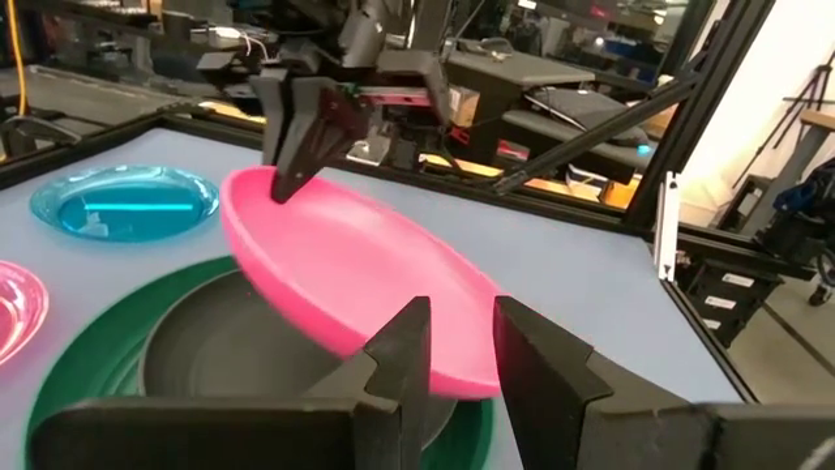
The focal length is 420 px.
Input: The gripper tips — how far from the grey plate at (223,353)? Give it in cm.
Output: The grey plate at (223,353) is 21.4 cm away.
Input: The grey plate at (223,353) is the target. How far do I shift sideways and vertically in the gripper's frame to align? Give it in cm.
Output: It's 13.6 cm left and 10.4 cm down.
